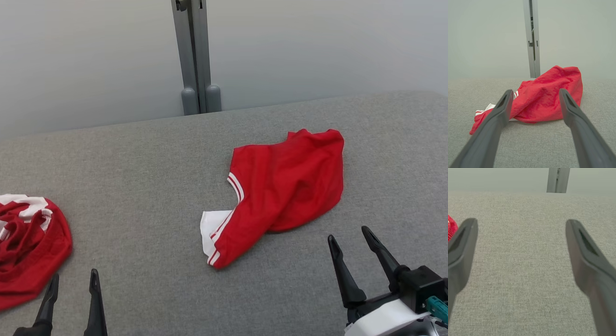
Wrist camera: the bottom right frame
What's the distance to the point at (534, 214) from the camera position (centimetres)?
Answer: 40.7 centimetres
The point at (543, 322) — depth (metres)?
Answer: 0.244 metres
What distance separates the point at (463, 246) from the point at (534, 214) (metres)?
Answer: 0.330 metres
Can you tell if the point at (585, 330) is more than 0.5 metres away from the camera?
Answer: No
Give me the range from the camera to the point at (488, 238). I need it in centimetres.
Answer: 33.5 centimetres
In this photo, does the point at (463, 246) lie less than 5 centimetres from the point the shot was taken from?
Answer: No
